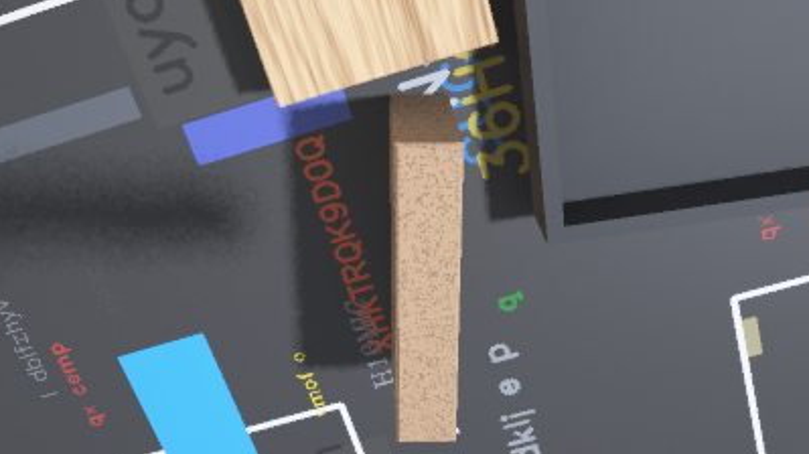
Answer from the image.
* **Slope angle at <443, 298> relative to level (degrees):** 0
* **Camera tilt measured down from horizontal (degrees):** 66
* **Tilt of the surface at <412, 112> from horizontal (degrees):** 90
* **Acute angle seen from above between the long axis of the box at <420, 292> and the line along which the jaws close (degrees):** 89
